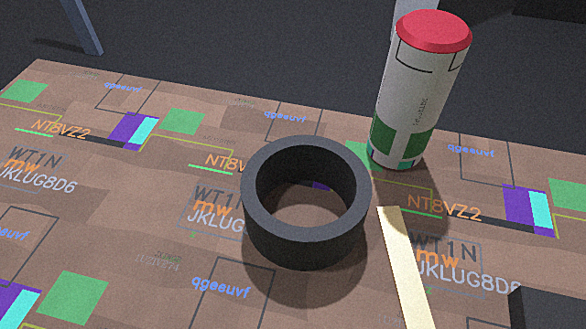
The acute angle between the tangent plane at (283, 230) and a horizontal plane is 0°.
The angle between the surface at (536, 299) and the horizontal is 0°.
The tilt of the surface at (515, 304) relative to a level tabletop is 90°.
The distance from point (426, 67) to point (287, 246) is 0.156 meters.
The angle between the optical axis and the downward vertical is 39°.
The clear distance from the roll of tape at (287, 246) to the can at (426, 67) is 0.039 meters.
